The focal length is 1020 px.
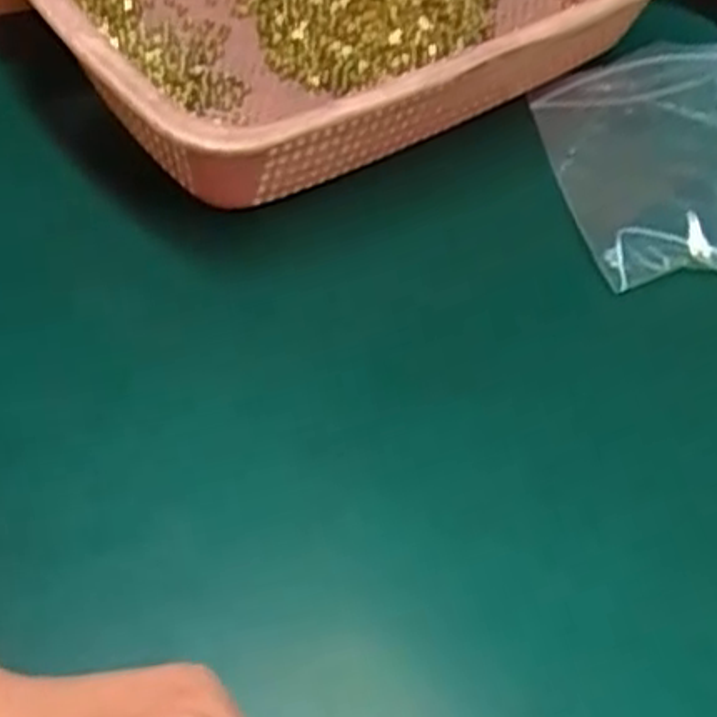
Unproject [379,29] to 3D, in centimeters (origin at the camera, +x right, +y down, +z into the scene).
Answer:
(0.9, -16.4, 51.4)

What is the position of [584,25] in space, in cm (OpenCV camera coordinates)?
(8.9, -13.5, 43.1)

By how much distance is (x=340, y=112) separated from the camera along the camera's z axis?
0.39 meters

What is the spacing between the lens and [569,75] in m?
0.50

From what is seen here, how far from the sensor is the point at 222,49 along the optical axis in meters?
0.49

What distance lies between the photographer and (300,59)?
495 mm

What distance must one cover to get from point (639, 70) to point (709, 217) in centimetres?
10.2

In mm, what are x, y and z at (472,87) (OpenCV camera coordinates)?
(46, -114, 442)

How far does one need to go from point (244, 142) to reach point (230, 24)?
159 millimetres

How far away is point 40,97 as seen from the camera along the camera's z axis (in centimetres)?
53.4

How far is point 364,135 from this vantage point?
42.9 centimetres

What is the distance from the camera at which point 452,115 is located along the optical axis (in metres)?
0.46

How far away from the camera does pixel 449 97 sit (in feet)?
1.43

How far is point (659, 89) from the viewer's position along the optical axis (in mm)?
495
